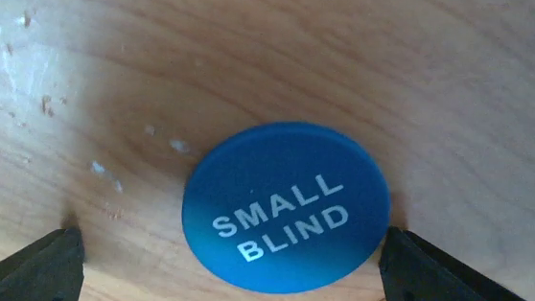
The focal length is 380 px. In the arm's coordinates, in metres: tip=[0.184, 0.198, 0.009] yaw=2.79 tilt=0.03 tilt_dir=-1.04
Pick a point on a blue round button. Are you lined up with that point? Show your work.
Blue round button: at (286, 207)
Spot straight below the gripper: (232, 250)
Error right in the image ≈ 0.012 m
Error up in the image ≈ 0.016 m
Image right, in the arm's axes = (cos(yaw), sin(yaw)) = (cos(2.79), sin(2.79)) = (-0.939, 0.344)
Image up, in the arm's axes = (-sin(yaw), cos(yaw)) = (-0.344, -0.939)
Move = error right * image right + error up * image up = 0.012 * (-0.939, 0.344) + 0.016 * (-0.344, -0.939) = (-0.017, -0.011) m
New position = tip + move = (0.184, 0.198) + (-0.017, -0.011) = (0.167, 0.187) m
Distance to move = sqrt((-0.017)^2 + (-0.011)^2) = 0.02025 m
Lined up (within 0.02 m)? 0.02025 >= 0.02, so no
